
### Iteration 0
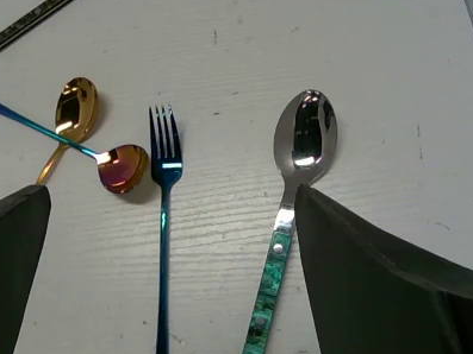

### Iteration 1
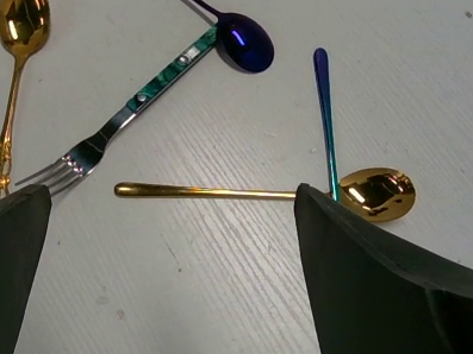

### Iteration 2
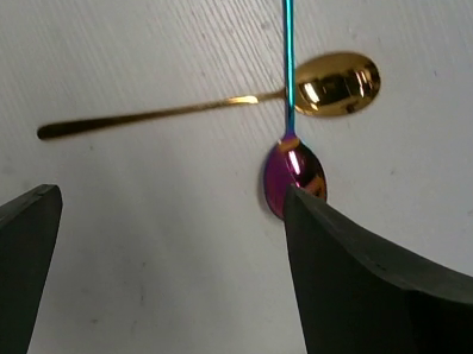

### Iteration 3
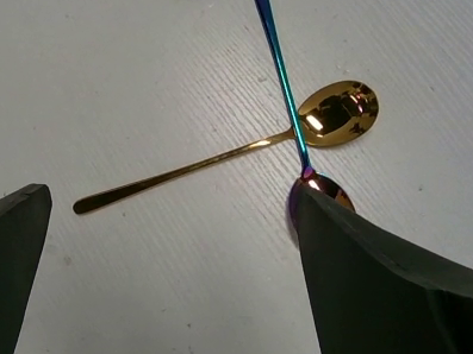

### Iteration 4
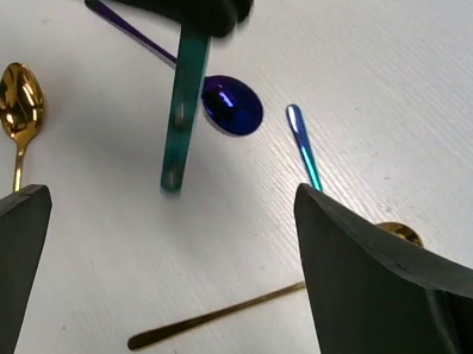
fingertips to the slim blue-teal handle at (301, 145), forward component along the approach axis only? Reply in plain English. That'd be 14.2 cm.
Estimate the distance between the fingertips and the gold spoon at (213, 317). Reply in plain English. Looks like 20.4 cm.
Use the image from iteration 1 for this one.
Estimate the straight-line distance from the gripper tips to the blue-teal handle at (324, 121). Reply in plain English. Around 24.0 cm, I'd say.
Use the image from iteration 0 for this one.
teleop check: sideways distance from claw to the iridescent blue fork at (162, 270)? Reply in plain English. Estimate: 1.3 cm left.
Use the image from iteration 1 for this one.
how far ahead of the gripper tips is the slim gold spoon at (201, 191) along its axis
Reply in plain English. About 10.6 cm.
